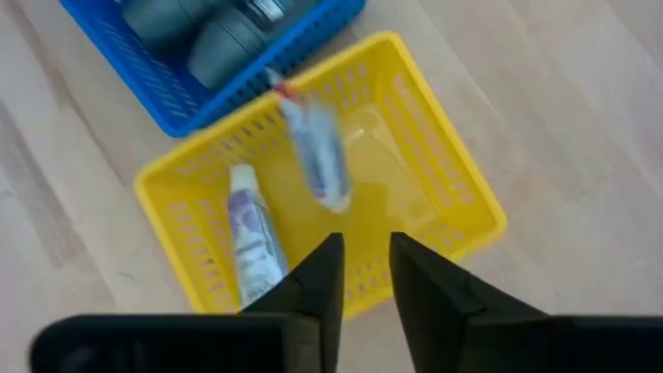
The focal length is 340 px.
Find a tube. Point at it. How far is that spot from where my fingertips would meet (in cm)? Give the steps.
Where the fingertips would meet: pixel (365, 246), depth ≈ 10.9 cm
Tube: pixel (252, 241), depth ≈ 18.6 cm
Forward = object depth − fingertip depth = 18.6 − 10.9 = 7.7 cm
Right of the fingertips ≈ -5.5 cm
Down from the fingertips ≈ 1.1 cm
Total distance = √(forward² + right² + down²) = √(7.7² + (-5.5)² + 1.1²) = 9.5 cm
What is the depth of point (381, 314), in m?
0.212
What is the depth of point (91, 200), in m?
0.234
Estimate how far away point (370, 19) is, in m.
0.220
